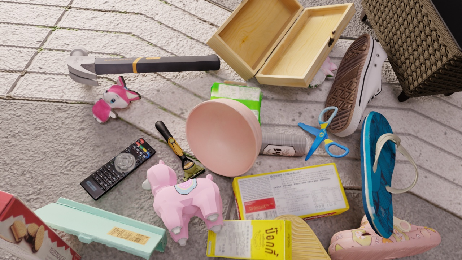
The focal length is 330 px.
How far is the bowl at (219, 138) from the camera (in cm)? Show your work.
Edge pixels: (224, 98), (224, 176)
True size across the line of sight ≈ 14.5 cm
Size in the image = 176 - 98 = 78 px
Depth = focal length * true size / size in the image = 330 * 14.5 / 78 = 61.3 cm
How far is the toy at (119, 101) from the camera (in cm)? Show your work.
Edge pixels: (98, 122), (132, 90)
True size across the line of sight ≈ 9.5 cm
Size in the image = sqrt((132 - 98)^2 + (122 - 90)^2) = 47 px
Depth = focal length * true size / size in the image = 330 * 9.5 / 47 = 66.7 cm
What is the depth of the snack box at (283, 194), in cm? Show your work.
Edge pixels: (235, 203), (343, 188)
True size across the line of sight ≈ 20.1 cm
Size in the image = sqrt((343 - 235)^2 + (203 - 188)^2) = 109 px
Depth = focal length * true size / size in the image = 330 * 20.1 / 109 = 60.9 cm
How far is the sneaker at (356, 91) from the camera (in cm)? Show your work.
Edge pixels: (376, 41), (334, 134)
True size across the line of sight ≈ 22.3 cm
Size in the image = sqrt((376 - 334)^2 + (134 - 41)^2) = 102 px
Depth = focal length * true size / size in the image = 330 * 22.3 / 102 = 72.1 cm
